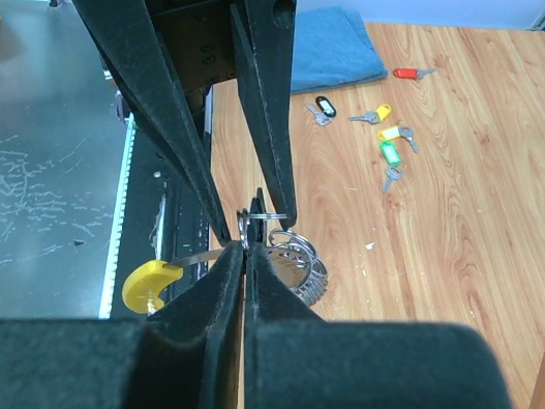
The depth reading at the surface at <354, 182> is 0.621 meters.
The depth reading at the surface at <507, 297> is 0.559 meters.
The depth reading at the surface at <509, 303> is 0.555 meters.
